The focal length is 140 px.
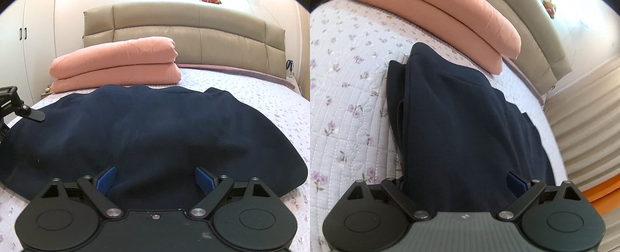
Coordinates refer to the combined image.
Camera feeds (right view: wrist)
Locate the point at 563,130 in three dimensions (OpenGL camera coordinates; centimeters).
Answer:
(125.0, 7.3, -150.5)

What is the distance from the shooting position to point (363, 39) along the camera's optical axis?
15.6 cm

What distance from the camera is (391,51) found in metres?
0.193

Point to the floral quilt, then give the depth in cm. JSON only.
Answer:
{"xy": [345, 97], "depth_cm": 11.2}

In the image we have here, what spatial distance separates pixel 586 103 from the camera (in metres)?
1.332

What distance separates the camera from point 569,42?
3.612ft

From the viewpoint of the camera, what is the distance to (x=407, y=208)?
0.211ft

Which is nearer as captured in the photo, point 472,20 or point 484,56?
point 472,20

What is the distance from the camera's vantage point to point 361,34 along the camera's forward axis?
156 mm

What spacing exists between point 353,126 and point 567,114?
203.2 centimetres

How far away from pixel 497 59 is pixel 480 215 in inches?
22.46

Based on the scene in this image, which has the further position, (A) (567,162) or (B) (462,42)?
(A) (567,162)

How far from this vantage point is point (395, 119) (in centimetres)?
14.6

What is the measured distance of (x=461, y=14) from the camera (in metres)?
0.329

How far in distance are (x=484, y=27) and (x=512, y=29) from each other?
0.456 feet

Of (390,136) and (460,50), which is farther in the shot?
(460,50)

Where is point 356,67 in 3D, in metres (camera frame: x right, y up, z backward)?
(-0.139, 0.089, -0.134)

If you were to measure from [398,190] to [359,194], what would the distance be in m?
0.031
